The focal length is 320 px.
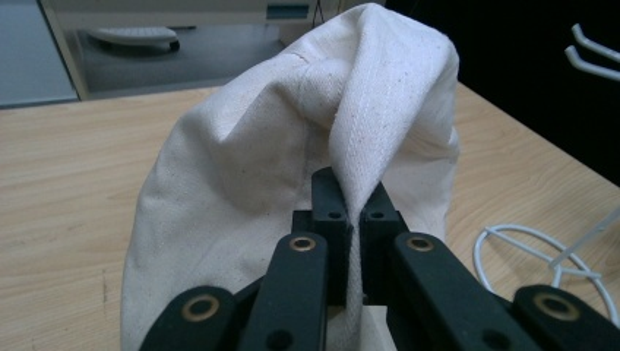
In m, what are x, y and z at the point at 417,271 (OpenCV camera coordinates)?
(0.021, 0.019, 0.063)

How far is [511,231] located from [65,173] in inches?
19.48

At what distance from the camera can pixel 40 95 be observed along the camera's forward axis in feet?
3.843

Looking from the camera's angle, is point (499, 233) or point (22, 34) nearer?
point (499, 233)

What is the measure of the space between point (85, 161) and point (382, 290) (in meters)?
0.370

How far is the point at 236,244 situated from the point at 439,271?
89 mm

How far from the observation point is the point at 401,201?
151 mm

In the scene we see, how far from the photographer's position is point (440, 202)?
0.528 ft

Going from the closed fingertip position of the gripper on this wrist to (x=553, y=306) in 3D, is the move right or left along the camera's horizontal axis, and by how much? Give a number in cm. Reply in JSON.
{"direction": "right", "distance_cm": 3.3}

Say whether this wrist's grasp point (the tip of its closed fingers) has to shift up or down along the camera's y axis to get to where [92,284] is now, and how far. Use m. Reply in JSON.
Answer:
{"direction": "down", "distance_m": 0.079}

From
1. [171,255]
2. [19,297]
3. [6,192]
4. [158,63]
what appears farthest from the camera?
[158,63]

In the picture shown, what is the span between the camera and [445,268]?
63mm

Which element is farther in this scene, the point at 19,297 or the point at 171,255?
the point at 19,297

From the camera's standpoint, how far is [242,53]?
1.911m

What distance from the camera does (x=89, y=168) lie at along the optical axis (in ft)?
1.100

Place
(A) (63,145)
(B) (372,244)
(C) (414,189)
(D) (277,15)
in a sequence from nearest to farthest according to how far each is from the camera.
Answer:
(B) (372,244)
(C) (414,189)
(A) (63,145)
(D) (277,15)

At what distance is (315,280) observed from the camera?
61 millimetres

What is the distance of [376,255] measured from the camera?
0.082 meters

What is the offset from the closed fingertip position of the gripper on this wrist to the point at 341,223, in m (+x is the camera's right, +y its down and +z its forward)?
(-0.002, 0.004, -0.035)

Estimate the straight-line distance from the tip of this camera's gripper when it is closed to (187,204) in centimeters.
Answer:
6.4

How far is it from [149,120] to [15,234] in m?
0.188

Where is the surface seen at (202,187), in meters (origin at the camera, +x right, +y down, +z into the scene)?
(-0.045, 0.005, 0.134)

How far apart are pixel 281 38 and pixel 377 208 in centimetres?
227.4

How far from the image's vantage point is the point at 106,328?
0.757 feet

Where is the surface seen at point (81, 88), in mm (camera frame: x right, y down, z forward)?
(-896, -341, 1230)

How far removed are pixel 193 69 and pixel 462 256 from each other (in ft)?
5.529

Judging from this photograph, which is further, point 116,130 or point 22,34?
point 22,34
